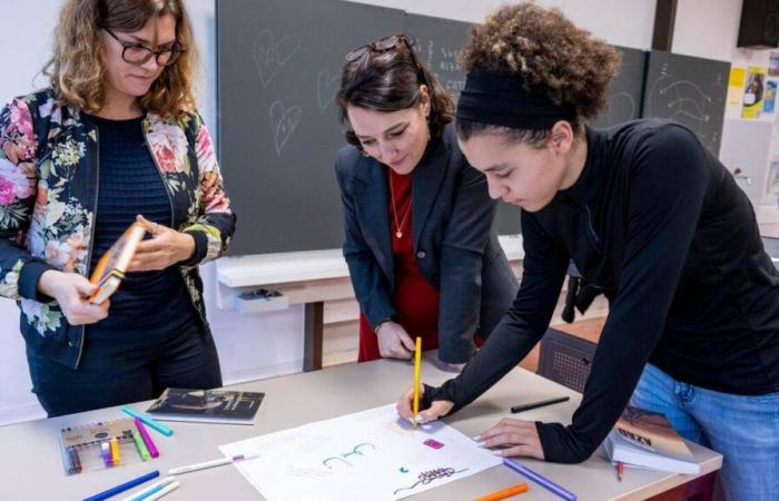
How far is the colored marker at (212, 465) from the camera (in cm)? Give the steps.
Edge pixels: (166, 473), (258, 454)
Actual size parallel to the image plane ≈ 14.6 cm
Size in pixels = √((258 - 166)² + (473 - 454)²) = 94 px
Focal length ≈ 620 px
Depth = focal length × actual size / size in pixels = 620 × 14.6 / 94 = 96.3 cm
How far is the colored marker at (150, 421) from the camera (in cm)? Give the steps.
Edge pixels: (122, 406), (172, 435)
Actual size parallel to the image plane ≈ 10.3 cm
Size in pixels = √((172 - 122)² + (435 - 406)²) = 58 px
Depth = focal length × actual size / size in pixels = 620 × 10.3 / 58 = 110.1 cm
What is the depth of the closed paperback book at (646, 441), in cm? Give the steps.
Edge pixels: (604, 447), (699, 464)
Actual size parallel to the image plane ≈ 16.0 cm
Size in pixels = √((699 - 604)² + (464 - 447)²) = 97 px
Depth = focal length × actual size / size in pixels = 620 × 16.0 / 97 = 102.3 cm
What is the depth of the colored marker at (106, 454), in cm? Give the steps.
Edge pixels: (105, 441), (108, 467)
Actual size parallel to the image plane ≈ 4.2 cm
Size in pixels = √((108 - 105)² + (467 - 441)²) = 26 px
Depth = focal length × actual size / size in pixels = 620 × 4.2 / 26 = 100.2 cm
